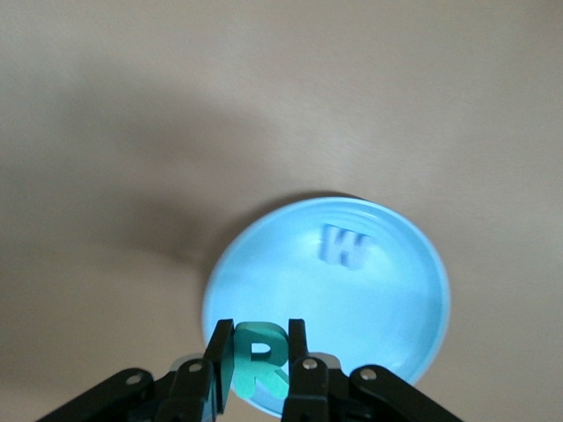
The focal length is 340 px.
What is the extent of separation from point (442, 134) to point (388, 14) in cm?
10.0

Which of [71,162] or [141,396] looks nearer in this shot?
[141,396]

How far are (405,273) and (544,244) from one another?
5.27 inches

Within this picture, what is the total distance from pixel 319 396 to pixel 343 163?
202mm

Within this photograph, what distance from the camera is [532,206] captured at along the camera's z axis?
0.29 metres

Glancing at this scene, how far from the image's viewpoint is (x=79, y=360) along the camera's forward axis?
0.28m

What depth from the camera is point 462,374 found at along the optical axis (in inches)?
12.67

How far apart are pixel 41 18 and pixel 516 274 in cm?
42.7

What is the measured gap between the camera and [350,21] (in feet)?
0.82

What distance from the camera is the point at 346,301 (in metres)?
0.29

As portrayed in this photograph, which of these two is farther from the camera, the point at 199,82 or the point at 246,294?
the point at 246,294

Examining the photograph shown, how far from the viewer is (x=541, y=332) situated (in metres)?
0.32

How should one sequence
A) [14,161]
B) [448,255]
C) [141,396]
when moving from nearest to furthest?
[141,396] < [14,161] < [448,255]

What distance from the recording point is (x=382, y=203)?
28.0 centimetres

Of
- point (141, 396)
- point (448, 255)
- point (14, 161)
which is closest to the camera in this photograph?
point (141, 396)

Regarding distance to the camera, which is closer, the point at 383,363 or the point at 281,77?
the point at 281,77

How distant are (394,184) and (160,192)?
0.610 feet

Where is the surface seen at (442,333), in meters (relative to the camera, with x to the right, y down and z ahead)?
(0.132, 0.101, 0.280)

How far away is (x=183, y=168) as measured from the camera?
25.9 cm

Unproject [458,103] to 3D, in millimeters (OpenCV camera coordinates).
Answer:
(139, -87, 269)

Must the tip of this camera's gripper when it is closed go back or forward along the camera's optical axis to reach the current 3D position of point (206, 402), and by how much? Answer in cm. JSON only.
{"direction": "back", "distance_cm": 7.0}

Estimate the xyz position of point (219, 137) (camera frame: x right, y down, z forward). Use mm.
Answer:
(-48, -56, 257)

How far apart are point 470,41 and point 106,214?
0.31m

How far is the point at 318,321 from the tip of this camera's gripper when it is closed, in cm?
13.7

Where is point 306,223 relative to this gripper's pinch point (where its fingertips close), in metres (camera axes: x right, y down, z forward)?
(0.029, -0.051, 0.106)

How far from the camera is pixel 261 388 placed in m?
0.29

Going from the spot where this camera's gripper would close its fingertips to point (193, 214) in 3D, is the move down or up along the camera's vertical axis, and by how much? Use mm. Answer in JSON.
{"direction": "up", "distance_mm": 58}
